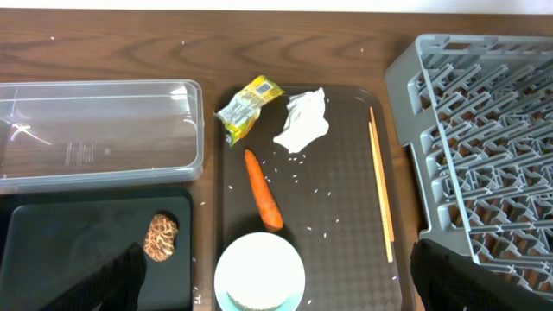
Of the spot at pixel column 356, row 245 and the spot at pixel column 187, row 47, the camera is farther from the spot at pixel column 187, row 47.
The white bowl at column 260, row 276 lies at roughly 0.397m from the camera.
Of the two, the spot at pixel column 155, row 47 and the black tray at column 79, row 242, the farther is the spot at pixel column 155, row 47.
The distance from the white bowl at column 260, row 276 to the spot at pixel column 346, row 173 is 0.215m.
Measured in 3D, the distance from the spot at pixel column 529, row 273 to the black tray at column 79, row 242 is 0.702m.
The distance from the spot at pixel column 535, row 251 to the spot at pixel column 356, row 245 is 0.315m.
